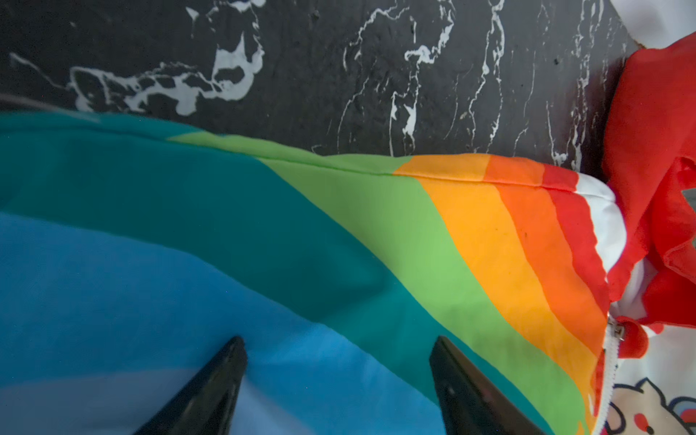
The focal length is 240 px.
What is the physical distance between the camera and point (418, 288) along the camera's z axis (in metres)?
0.131

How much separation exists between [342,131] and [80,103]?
94mm

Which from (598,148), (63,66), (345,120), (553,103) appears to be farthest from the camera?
(598,148)

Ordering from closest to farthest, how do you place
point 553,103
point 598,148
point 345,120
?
point 345,120 → point 553,103 → point 598,148

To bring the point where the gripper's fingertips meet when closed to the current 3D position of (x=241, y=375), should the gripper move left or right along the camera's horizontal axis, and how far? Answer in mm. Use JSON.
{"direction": "left", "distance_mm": 34}

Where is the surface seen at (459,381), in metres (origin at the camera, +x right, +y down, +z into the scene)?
(0.038, 0.050, 0.078)

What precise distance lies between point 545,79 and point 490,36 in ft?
0.235

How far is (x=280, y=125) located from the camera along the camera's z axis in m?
0.105

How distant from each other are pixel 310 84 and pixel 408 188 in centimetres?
6.8

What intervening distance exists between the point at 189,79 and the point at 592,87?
0.340 m

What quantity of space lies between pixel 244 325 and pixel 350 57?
122 mm

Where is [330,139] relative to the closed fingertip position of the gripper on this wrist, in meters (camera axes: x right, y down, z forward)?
(-0.006, -0.083, 0.020)

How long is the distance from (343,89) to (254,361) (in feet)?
0.384

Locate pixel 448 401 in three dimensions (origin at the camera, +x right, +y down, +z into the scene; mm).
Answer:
(38, 62, 86)

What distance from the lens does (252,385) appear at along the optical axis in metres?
0.091

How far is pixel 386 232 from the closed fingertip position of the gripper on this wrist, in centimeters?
5.4

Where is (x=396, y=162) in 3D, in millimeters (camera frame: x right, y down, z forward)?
(29, -25, 129)

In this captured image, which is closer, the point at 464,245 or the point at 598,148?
the point at 464,245

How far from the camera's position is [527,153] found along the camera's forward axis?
0.187 m

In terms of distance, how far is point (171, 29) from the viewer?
88mm

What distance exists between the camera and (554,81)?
204 mm

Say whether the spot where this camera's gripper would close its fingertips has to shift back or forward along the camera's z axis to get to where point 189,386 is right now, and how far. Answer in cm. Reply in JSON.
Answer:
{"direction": "back", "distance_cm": 2.8}

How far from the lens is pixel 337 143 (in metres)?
0.117

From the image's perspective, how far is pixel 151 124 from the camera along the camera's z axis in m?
0.083

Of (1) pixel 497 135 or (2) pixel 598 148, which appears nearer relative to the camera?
(1) pixel 497 135

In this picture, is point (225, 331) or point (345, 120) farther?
point (345, 120)

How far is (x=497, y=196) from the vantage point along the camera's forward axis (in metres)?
0.163
